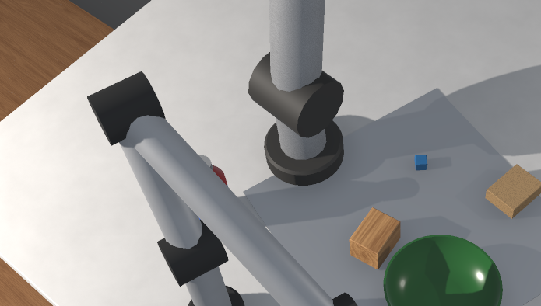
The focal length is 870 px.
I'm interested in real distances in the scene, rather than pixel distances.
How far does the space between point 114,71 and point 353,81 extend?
0.40 m

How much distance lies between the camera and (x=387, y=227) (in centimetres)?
117.6

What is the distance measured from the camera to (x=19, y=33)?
2.46 metres

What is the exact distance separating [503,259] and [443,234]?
3.60 inches

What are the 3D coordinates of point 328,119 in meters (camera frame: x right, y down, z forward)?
(0.080, -0.046, 1.205)

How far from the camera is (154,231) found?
1271mm

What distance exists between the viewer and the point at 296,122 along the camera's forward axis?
1152 mm

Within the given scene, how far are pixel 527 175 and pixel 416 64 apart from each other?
0.916ft

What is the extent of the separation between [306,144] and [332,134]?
6.6cm

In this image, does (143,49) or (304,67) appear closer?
(304,67)

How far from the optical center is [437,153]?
4.237ft

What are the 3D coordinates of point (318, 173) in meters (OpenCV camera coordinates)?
(0.070, 0.030, 1.262)

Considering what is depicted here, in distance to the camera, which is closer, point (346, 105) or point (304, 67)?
point (304, 67)

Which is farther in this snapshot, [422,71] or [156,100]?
[422,71]

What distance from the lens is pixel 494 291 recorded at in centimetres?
112.2

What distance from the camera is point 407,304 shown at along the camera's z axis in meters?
1.15

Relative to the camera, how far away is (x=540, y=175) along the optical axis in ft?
4.10
